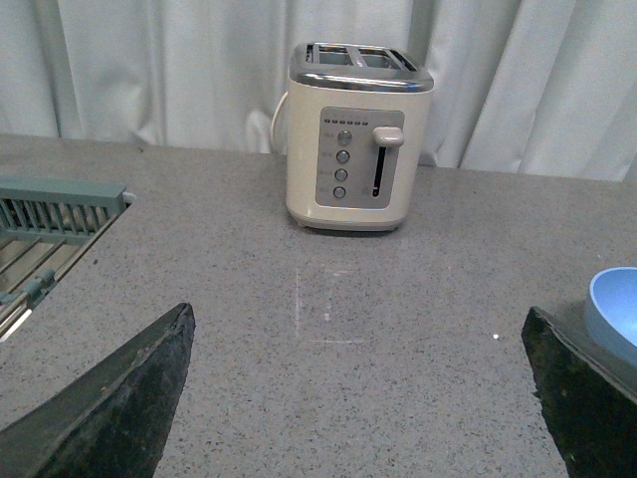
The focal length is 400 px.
Which direction and how far sideways to align the fingertips with the toaster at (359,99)?
[A] 1.2 inches to the right
[B] 1.2 inches to the left
[A]
Tell me how far the end effector's fingertips are from the light sky-blue round plastic bowl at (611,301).
[A] 6.9 inches
[B] 15.1 inches
[C] 3.1 inches
[B]
How far should I advance the hand so its fingertips are level with the toaster?
[A] 27.9 inches
[B] 59.9 inches
[C] 13.0 inches
[C]
